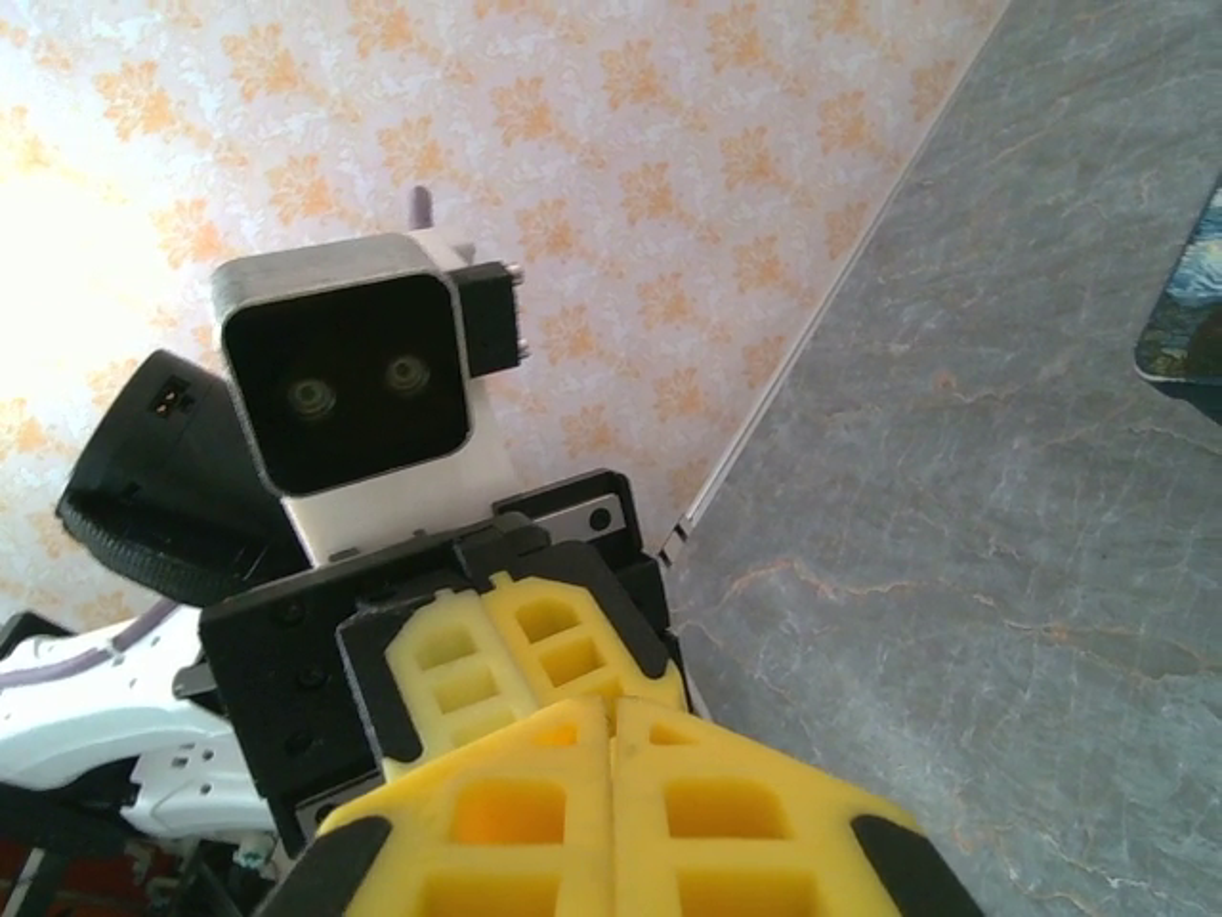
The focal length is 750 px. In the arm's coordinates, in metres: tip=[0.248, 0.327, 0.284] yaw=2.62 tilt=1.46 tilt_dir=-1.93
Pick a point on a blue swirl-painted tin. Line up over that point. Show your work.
Blue swirl-painted tin: at (1188, 308)
Spot straight below the gripper: right of the picture
Gap right in the picture ~ 0.085 m (as if seen from straight overhead; perspective puts the point's pixel left of the landing spot)
Gap up in the picture ~ 0.184 m
Picture right, in the arm's axes = (cos(yaw), sin(yaw)) = (cos(2.62), sin(2.62)) = (-0.867, 0.498)
Picture up, in the arm's axes = (-sin(yaw), cos(yaw)) = (-0.498, -0.867)
Move = gap right * picture right + gap up * picture up = 0.085 * (-0.867, 0.498) + 0.184 * (-0.498, -0.867) = (-0.165, -0.117) m
Target = tip + move = (0.248, 0.327) + (-0.165, -0.117) = (0.083, 0.210) m
Distance to move = sqrt((-0.165)**2 + (-0.117)**2) = 0.202 m
Lined up before the move (within 0.02 m)? 0.202 >= 0.02, so no
